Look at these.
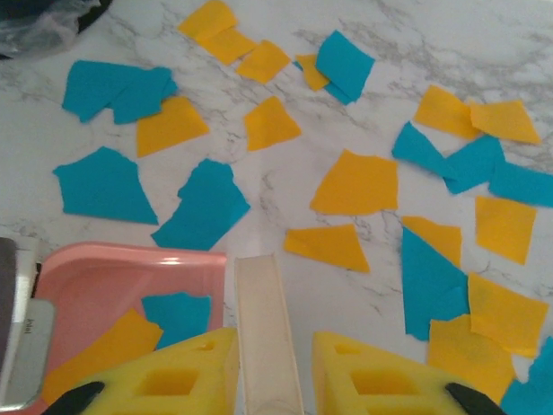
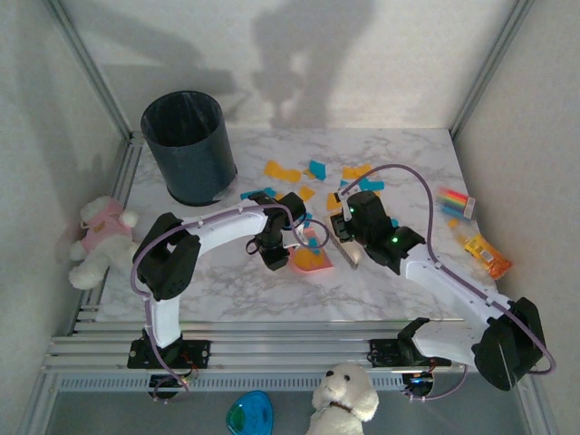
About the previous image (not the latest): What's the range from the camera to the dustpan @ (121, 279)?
257 mm
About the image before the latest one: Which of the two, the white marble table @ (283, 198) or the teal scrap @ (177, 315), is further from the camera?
The white marble table
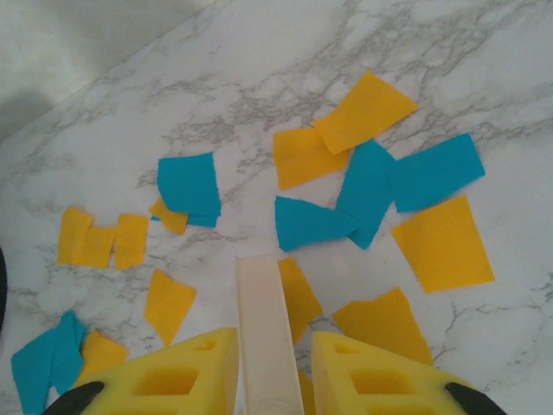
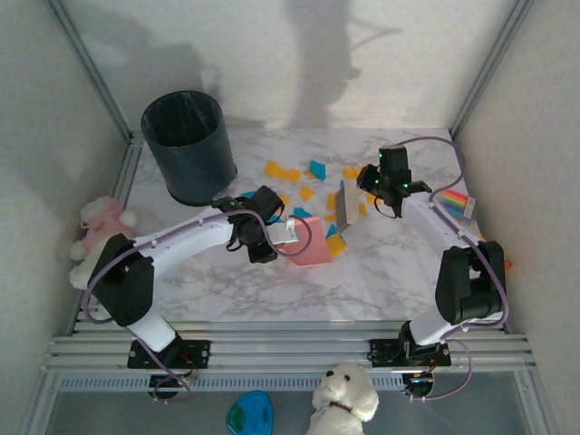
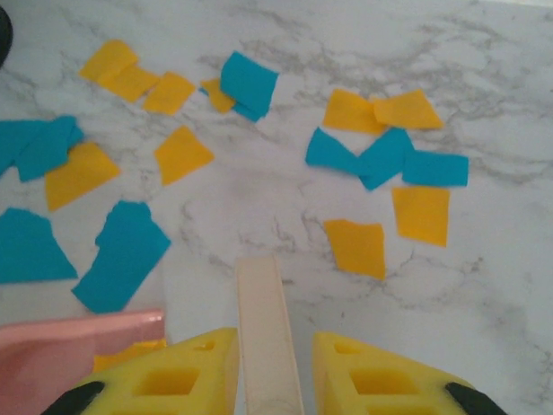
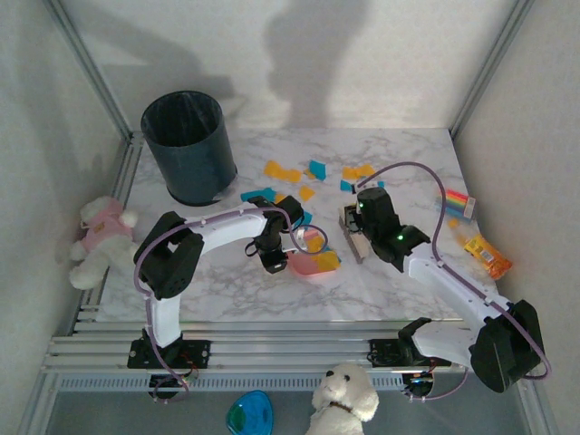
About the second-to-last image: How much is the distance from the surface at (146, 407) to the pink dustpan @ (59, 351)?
238 mm
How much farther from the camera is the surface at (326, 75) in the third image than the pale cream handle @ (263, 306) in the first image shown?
195 mm
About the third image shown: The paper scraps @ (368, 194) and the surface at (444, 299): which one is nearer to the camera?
The surface at (444, 299)
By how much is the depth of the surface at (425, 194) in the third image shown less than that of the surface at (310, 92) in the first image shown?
113 mm
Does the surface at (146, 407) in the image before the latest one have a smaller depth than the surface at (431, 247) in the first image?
Yes
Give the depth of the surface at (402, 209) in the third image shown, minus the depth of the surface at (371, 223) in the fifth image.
-58 mm
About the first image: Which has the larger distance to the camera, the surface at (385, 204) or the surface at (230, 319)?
The surface at (385, 204)
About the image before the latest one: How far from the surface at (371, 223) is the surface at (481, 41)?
273 mm
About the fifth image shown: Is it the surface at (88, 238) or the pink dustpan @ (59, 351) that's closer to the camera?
The pink dustpan @ (59, 351)
